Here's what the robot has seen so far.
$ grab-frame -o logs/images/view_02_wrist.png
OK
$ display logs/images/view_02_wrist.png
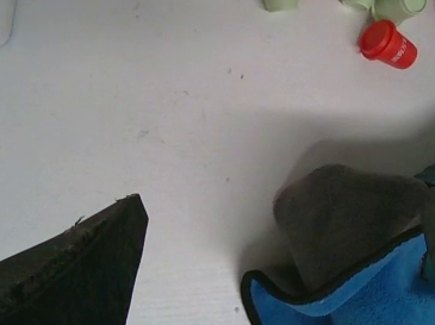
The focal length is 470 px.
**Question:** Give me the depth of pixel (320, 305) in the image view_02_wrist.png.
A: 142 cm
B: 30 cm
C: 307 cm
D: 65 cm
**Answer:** B

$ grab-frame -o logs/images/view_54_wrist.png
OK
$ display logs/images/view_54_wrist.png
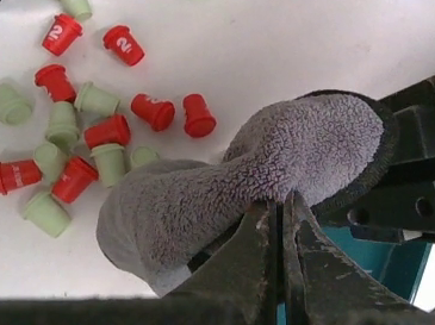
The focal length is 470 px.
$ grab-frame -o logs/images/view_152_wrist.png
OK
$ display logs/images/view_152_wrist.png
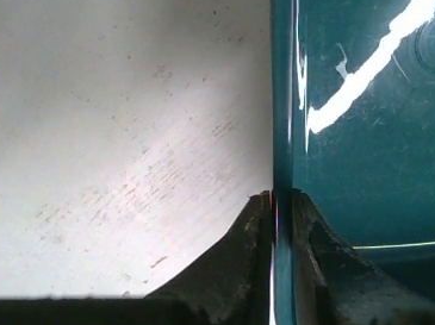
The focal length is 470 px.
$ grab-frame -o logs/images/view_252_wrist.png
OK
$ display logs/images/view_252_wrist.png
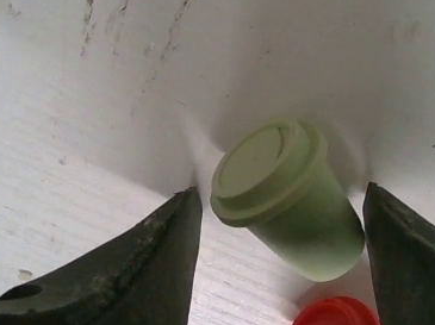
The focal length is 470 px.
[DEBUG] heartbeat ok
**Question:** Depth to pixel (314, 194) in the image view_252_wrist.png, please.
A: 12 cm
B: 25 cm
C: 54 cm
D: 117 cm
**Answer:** A

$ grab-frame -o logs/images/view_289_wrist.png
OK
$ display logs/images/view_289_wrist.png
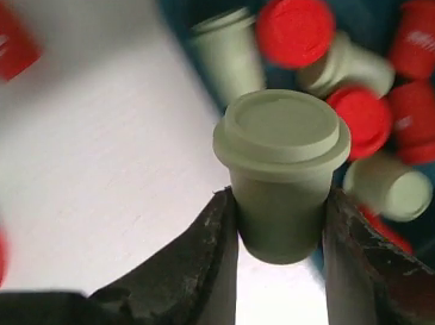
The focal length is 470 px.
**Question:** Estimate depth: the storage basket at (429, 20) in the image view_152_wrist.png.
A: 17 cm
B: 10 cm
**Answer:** A

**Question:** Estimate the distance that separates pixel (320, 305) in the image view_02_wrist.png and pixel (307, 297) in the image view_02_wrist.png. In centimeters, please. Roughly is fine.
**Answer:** 1 cm

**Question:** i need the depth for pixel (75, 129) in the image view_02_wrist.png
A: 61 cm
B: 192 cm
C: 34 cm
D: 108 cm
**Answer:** C

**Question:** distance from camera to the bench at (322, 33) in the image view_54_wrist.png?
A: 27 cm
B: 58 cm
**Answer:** B

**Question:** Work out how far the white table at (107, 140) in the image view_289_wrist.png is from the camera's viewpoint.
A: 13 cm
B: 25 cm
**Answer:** B

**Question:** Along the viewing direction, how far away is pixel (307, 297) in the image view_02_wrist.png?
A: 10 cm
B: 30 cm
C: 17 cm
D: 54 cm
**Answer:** B

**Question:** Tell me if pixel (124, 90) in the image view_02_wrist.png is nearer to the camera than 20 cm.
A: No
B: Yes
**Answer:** A

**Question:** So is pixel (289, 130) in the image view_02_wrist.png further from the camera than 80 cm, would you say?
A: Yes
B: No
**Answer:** B

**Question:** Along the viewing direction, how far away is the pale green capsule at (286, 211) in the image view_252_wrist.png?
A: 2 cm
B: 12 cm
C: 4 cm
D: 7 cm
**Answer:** B

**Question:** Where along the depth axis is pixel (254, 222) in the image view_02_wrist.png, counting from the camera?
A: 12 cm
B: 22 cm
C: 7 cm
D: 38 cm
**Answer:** D

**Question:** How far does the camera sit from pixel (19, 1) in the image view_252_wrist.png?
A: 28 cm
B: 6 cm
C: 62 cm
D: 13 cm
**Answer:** D

